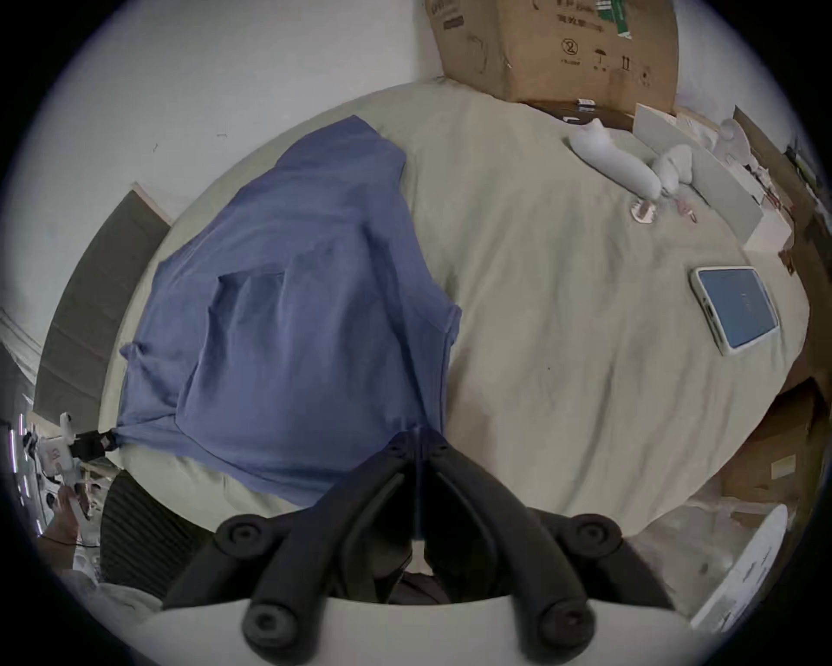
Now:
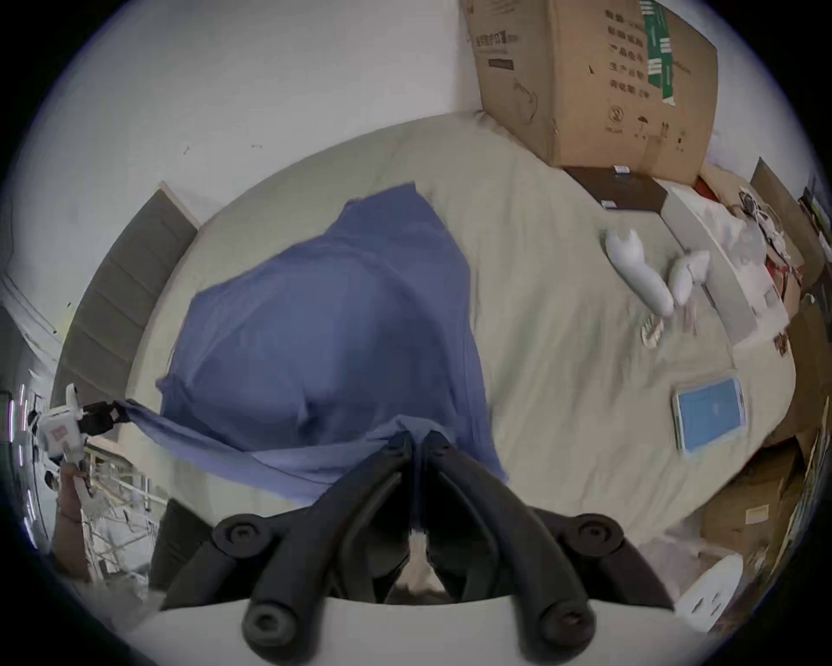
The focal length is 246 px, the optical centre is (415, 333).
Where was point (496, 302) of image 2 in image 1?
[440, 189]
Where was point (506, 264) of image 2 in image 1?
[453, 161]
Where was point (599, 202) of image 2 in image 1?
[561, 118]
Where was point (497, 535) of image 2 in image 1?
on the gripper
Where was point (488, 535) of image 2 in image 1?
on the gripper
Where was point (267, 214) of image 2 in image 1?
[228, 188]
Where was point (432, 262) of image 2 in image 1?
[370, 170]
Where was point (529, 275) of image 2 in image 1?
[480, 166]
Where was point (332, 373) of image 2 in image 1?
[255, 295]
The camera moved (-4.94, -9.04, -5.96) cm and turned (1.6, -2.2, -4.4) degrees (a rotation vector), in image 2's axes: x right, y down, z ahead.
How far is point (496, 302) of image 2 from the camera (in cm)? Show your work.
In image 1: (440, 189)
Lens distortion: too large to triangulate
Depth by eye ≈ 26.4 cm
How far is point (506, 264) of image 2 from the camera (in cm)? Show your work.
In image 1: (453, 161)
Lens distortion: too large to triangulate
Depth by eye ≈ 28.5 cm
